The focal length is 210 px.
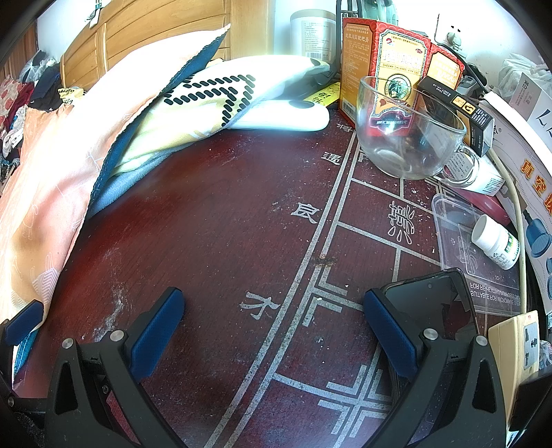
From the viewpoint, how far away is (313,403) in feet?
0.286

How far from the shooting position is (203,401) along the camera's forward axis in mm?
86

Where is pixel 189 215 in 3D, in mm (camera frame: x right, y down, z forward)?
(-69, -13, 163)

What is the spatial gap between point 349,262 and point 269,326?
68 mm

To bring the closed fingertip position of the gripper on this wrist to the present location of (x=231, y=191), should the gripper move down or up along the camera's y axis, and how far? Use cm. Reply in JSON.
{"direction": "up", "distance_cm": 7.2}

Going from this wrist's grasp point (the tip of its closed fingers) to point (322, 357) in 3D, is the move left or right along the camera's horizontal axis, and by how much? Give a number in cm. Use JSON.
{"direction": "right", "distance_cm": 2.5}

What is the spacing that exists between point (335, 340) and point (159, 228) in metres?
0.151

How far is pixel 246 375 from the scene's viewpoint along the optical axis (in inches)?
3.85

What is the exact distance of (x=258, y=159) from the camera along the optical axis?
0.668ft

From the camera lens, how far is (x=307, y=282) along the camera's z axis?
131 mm

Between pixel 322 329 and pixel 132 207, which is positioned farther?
pixel 132 207

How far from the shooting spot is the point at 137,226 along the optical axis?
0.516ft

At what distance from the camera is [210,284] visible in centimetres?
13.0

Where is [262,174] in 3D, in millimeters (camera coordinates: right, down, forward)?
(-11, -52, 190)

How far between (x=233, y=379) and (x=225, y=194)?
14.0cm

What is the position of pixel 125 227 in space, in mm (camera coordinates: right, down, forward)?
(-134, -5, 157)

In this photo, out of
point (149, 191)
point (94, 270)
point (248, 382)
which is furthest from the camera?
point (149, 191)

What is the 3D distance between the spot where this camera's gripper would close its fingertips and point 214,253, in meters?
0.051

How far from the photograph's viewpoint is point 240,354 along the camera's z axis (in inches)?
4.13

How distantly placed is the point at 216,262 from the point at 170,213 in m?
0.065

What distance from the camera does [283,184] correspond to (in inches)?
7.22

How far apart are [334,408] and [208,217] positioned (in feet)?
0.517

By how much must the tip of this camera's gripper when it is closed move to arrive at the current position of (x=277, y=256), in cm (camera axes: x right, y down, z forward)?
(0.0, -2.0, 1.3)

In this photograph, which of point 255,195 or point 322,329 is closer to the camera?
point 322,329

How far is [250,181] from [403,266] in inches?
5.67

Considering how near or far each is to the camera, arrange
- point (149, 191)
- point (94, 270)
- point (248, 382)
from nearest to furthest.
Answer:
point (248, 382) → point (94, 270) → point (149, 191)
